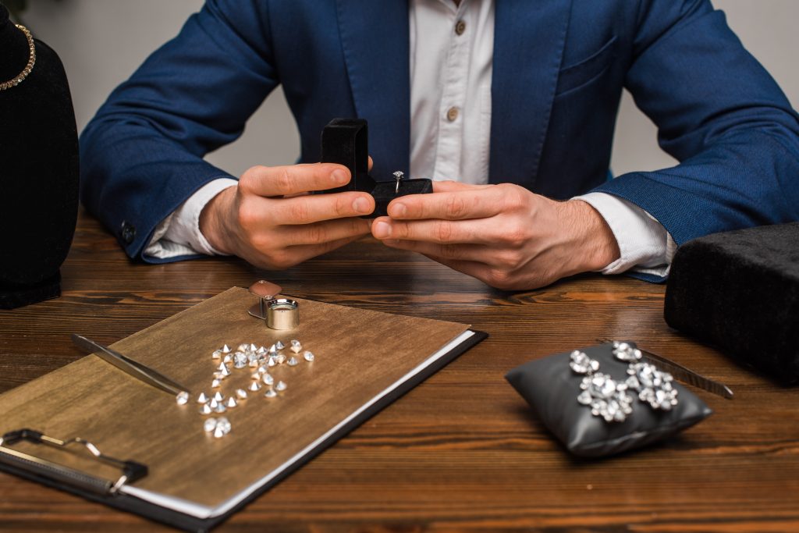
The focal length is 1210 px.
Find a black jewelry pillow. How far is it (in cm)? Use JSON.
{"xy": [591, 428], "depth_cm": 62.8}
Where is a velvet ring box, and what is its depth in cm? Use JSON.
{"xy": [357, 161], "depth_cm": 85.1}
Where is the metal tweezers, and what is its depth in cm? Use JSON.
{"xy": [686, 374], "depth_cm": 72.8}
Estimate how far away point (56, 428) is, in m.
0.647
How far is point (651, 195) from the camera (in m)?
0.910
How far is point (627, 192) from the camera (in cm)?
91.3
